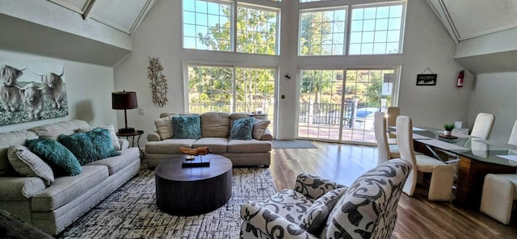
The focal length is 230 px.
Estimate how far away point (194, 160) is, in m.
2.81
